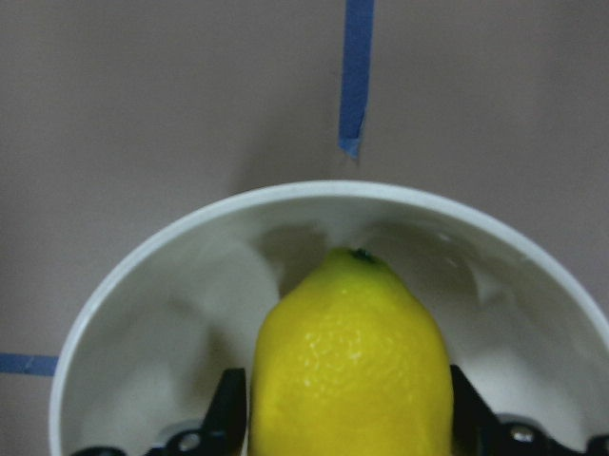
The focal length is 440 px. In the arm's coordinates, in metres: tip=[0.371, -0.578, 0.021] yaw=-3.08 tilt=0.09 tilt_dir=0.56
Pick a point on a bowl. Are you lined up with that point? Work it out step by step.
Bowl: pixel (174, 317)
Going straight down, the gripper lands at: (339, 357)
Gap right in the image ~ -0.054 m
Gap up in the image ~ 0.031 m
Image right, in the arm's axes = (cos(yaw), sin(yaw)) = (cos(-3.08), sin(-3.08)) = (-0.998, -0.062)
Image up, in the arm's axes = (-sin(yaw), cos(yaw)) = (0.062, -0.998)
Move = gap right * image right + gap up * image up = -0.054 * (-0.998, -0.062) + 0.031 * (0.062, -0.998) = (0.056, -0.028) m
Goal = tip + move = (0.371, -0.578) + (0.056, -0.028) = (0.427, -0.606) m
Length of the move = sqrt(0.056**2 + (-0.028)**2) = 0.063 m
Lined up (within 0.02 m)? 0.063 >= 0.02, so no
